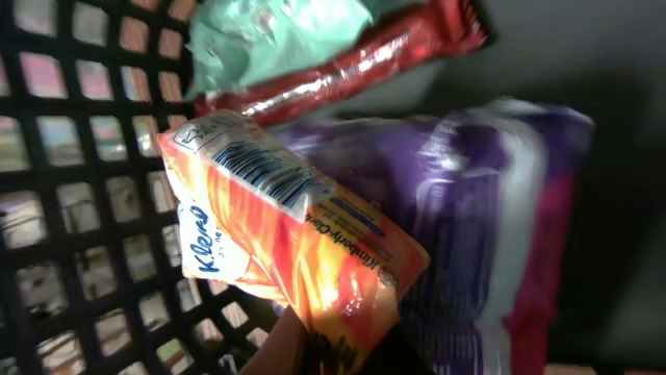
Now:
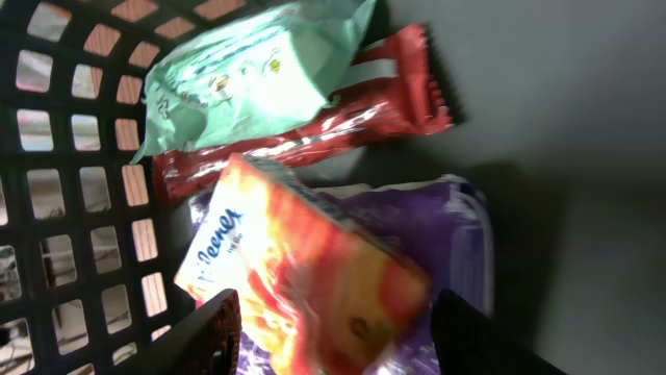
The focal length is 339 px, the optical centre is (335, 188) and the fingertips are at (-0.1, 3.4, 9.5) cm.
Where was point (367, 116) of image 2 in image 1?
[402, 39]
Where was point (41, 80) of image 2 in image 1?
[92, 33]
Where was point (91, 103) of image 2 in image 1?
[136, 55]
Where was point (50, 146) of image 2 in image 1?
[106, 96]
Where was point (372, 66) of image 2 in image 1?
out of view
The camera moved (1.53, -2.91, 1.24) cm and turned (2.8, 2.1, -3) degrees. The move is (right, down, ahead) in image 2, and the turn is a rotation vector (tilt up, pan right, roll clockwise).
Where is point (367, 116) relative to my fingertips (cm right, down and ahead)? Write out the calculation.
Match in image 1: (402, 39)
Lens distortion: small
Corrected for the turn = (402, 39) rotated by (-2.8, -2.1, 3) degrees = (395, 63)
Disparity in y = 63 - 116 = -53 px
Pixels from centre = 63 - 188 = -125 px
Depth = (focal length × move down - pixels from centre × move ahead) / disparity = (339 × (-2.91) - (-125) × 1.24) / (-53) = (-986.49 - (-155)) / (-53) = -831.49 / (-53) = 15.7 cm
Right of the camera = (x - centre x) × depth / focal length = (367 - 335) × 15.7 / 339 = 1.5 cm
Down from the camera = (y - centre y) × depth / focal length = (116 - 188) × 15.7 / 339 = -3.3 cm
From the fingertips = (right, down, depth) - fingertips = (1.5, -3.3, 15.7) - (-0.1, 3.4, 9.5) = (1.6, -6.7, 6.2) cm
Between the fingers? no
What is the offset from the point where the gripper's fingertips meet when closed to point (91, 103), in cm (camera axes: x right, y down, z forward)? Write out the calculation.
Match in image 1: (136, 55)
Lens distortion: small
Corrected for the turn = (136, 55) rotated by (-2.8, -2.1, 3) degrees = (130, 61)
Disparity in y = 61 - 103 = -42 px
Pixels from centre = 61 - 188 = -127 px
Depth = (focal length × move down - pixels from centre × move ahead) / disparity = (339 × (-2.91) - (-127) × 1.24) / (-42) = (-986.49 - (-157.48)) / (-42) = -829.01 / (-42) = 19.7 cm
Right of the camera ≈ -14.4 cm
Down from the camera ≈ -5.0 cm
From the fingertips = (right, down, depth) - fingertips = (-14.4, -5.0, 19.7) - (-0.1, 3.4, 9.5) = (-14.3, -8.4, 10.2) cm
Between the fingers? no
